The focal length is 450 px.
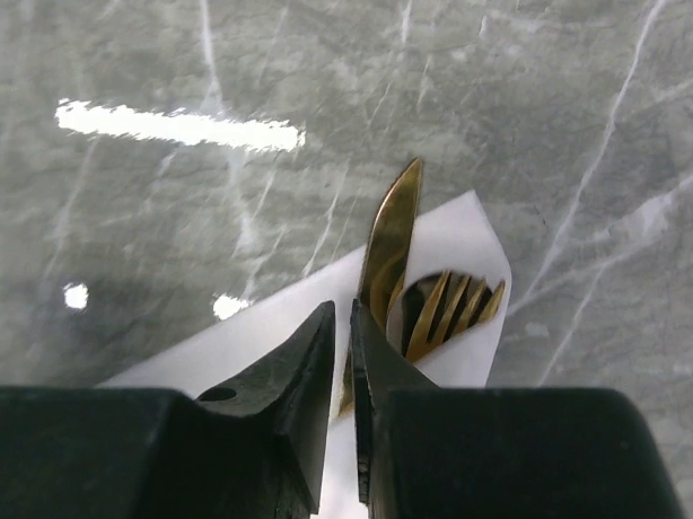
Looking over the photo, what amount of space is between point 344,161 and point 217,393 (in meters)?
0.096

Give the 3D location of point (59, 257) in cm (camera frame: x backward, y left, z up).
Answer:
(-16.3, 10.5, 0.1)

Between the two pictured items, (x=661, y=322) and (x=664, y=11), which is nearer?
(x=664, y=11)

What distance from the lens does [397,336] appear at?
158 millimetres

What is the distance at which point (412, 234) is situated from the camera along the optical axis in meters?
0.154

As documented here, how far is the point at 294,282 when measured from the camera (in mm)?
162

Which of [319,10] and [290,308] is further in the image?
[290,308]

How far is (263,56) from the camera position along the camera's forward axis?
0.145m

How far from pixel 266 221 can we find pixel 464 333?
0.264 ft

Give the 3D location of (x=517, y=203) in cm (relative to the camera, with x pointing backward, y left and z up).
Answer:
(-15.2, -5.9, 1.9)

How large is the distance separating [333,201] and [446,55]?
6.0 cm

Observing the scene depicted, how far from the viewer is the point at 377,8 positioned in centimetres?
14.0

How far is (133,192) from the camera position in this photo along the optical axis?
15.7cm

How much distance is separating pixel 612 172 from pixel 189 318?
159mm

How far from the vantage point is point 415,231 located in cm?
15.4

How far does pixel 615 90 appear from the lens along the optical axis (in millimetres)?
142

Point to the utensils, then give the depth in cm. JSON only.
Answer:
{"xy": [392, 232], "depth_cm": 15.4}
